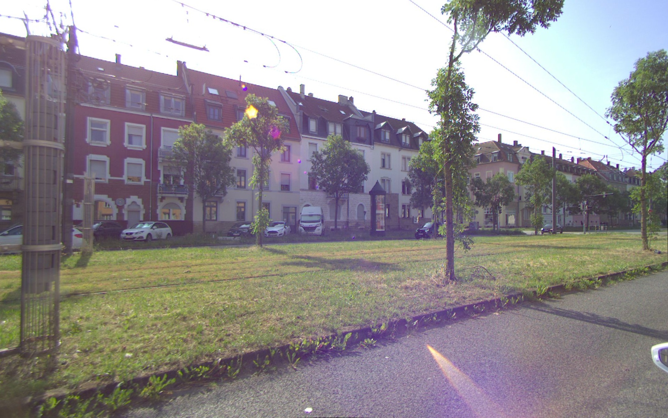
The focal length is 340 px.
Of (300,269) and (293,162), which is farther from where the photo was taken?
(293,162)

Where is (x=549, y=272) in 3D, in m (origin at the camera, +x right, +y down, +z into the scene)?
(4.60, 1.27, 7.41)

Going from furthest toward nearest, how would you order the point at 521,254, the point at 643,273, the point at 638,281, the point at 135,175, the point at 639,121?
the point at 135,175 > the point at 639,121 > the point at 521,254 > the point at 643,273 > the point at 638,281

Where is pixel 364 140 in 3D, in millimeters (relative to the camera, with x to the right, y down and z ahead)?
(3798, -9331, 46728)

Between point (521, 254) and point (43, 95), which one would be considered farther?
point (521, 254)

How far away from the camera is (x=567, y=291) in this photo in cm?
659

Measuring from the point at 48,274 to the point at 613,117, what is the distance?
20.9m

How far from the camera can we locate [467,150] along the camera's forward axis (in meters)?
6.96

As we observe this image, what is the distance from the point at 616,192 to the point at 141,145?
3508 inches

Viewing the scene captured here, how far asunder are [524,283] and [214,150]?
23817 mm

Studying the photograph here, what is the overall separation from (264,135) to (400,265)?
10821mm

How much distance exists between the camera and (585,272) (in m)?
7.91

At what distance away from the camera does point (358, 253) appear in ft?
41.9

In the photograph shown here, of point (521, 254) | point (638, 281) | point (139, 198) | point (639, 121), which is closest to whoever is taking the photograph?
point (638, 281)

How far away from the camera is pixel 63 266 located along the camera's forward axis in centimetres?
952

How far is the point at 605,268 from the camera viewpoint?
853cm

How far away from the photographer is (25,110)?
9.95 ft

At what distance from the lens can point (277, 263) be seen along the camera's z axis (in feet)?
32.7

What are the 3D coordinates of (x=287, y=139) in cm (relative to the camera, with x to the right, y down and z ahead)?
(-579, -814, 4019)

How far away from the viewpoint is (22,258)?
119 inches

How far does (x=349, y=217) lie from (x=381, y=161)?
995 centimetres

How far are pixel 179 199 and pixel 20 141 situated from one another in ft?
108

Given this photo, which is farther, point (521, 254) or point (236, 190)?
point (236, 190)
